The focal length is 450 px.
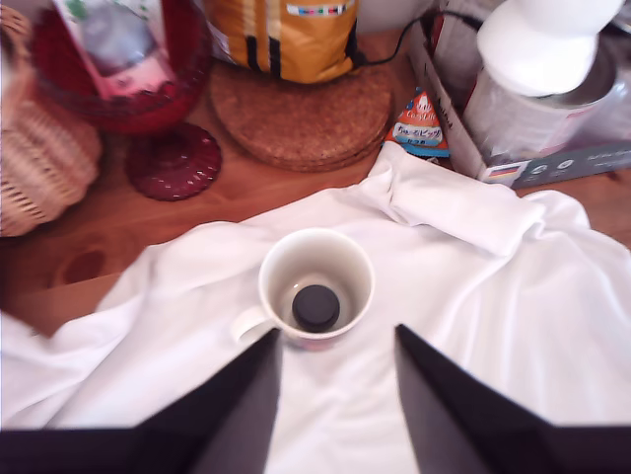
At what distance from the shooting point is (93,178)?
0.409m

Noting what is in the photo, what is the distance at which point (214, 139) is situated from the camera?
1.505 feet

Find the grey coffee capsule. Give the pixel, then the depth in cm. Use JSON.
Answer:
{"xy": [315, 306], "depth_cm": 35.2}

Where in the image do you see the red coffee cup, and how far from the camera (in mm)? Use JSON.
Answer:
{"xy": [315, 285], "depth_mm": 366}

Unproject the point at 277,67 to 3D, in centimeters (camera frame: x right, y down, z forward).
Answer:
(-3.9, -15.9, 42.4)

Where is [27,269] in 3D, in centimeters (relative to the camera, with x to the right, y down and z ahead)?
(-25.7, 3.0, 39.6)

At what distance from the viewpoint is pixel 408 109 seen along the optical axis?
1.432 ft

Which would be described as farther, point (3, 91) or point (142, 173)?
point (142, 173)

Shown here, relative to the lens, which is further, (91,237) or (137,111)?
(91,237)

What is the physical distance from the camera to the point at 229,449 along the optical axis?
0.087m

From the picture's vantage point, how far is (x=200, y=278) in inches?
15.22

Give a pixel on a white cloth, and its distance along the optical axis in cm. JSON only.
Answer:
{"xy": [473, 297], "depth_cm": 39.2}

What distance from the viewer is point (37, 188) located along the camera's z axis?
0.358 metres

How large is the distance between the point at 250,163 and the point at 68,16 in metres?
0.200

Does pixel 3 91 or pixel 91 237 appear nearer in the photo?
pixel 3 91

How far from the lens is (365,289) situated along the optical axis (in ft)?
1.069

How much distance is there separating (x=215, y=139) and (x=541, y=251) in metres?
0.333

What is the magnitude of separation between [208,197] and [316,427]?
23.1 cm

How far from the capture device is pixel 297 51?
0.401 meters

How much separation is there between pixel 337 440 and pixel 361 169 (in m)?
0.251
